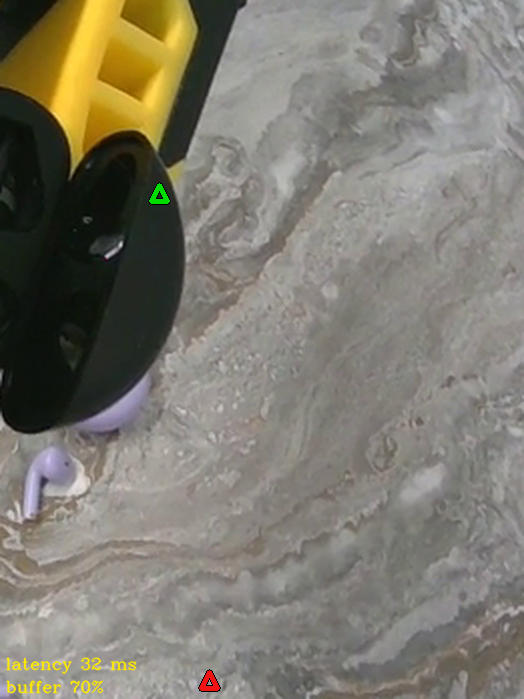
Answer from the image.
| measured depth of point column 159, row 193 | 11.4 centimeters. |
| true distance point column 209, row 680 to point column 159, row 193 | 26.9 centimeters. |
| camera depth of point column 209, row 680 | 32.9 centimeters. |
